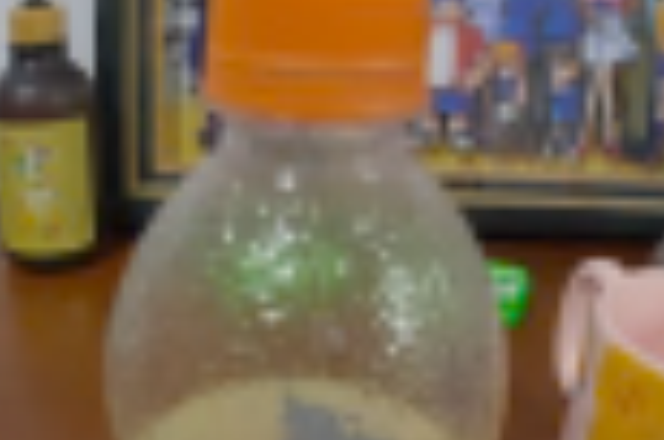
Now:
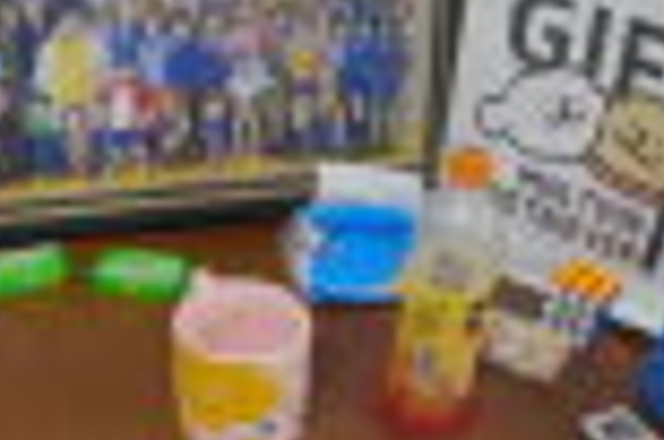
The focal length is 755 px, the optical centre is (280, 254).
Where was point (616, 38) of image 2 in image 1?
out of view
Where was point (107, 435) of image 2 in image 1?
out of view
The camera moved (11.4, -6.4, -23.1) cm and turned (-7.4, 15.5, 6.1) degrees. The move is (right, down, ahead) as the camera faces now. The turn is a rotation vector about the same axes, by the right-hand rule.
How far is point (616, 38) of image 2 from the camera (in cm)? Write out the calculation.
In image 1: out of view, so can't triangulate
Depth ≈ 58.8 cm
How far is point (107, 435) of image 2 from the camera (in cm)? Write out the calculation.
In image 1: out of view, so can't triangulate
Depth ≈ 53.6 cm
